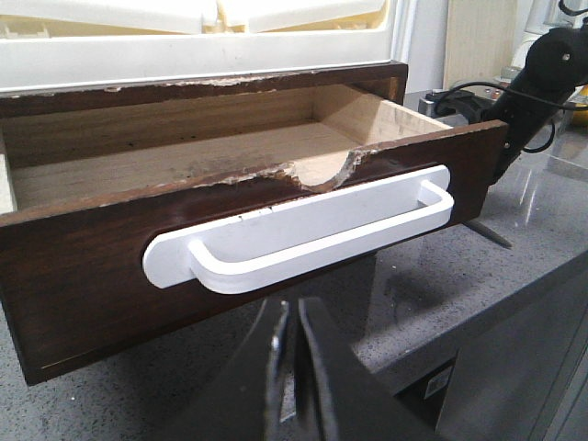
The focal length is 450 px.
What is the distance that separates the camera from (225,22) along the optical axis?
318 millimetres

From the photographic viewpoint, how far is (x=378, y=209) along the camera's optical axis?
277 mm

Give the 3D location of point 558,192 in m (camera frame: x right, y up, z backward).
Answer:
(0.397, 0.015, -0.688)

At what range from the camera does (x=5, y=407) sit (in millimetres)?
317

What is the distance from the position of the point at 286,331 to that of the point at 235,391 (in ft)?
0.089

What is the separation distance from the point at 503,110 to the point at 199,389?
1.403 ft

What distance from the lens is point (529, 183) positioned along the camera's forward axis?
71.4 cm

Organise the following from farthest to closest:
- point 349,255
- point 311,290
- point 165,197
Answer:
point 311,290, point 349,255, point 165,197

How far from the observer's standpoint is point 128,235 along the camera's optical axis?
0.202m

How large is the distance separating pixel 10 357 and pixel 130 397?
4.21 inches

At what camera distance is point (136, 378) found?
0.344m

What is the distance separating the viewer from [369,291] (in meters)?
0.454

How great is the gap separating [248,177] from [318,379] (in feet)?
0.511

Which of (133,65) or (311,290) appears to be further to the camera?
(311,290)

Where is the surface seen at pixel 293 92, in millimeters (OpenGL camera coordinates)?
(-1, 119, -489)

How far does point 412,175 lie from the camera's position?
28.3cm

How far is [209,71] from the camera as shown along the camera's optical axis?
0.317m

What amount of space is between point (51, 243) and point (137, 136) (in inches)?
9.77

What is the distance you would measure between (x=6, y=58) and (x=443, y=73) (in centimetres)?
119.5

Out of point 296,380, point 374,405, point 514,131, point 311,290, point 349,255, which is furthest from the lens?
point 514,131

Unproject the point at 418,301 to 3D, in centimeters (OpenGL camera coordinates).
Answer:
(12.1, -9.7, -44.3)

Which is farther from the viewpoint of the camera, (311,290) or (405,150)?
(311,290)

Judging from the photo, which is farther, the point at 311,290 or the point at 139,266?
the point at 311,290
